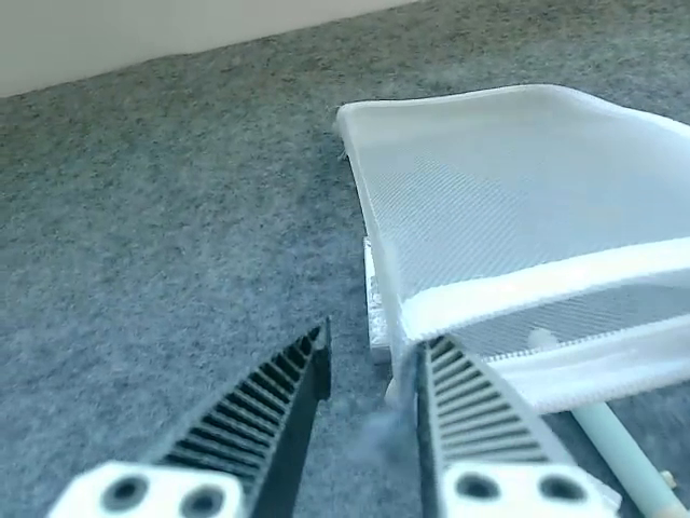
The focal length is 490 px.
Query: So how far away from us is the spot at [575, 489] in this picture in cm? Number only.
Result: 7.4
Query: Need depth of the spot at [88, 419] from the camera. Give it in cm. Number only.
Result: 21.8
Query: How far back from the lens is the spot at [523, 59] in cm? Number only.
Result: 35.1
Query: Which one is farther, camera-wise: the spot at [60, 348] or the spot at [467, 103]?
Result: spot at [467, 103]
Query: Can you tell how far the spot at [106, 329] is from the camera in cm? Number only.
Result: 25.0
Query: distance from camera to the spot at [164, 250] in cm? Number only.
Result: 28.0
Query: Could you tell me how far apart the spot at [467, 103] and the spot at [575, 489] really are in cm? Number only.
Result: 25.9
